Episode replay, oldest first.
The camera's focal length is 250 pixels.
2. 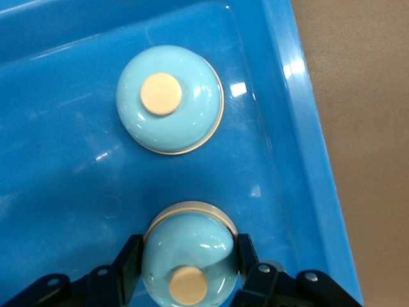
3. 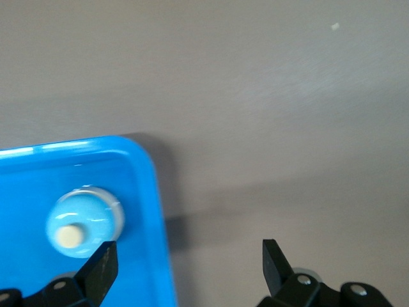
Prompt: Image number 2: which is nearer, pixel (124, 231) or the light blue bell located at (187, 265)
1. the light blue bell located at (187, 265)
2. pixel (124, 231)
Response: 1

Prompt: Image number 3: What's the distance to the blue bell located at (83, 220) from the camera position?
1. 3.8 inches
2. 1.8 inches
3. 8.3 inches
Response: 3

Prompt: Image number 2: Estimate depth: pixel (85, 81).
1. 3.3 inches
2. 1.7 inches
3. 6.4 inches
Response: 3

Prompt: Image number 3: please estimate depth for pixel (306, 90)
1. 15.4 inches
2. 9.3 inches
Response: 2

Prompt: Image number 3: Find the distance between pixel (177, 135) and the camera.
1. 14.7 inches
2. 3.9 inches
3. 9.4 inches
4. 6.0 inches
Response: 3

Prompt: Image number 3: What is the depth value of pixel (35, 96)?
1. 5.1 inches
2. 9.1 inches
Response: 2

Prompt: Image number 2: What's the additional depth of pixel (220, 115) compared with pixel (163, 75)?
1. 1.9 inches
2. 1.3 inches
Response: 2

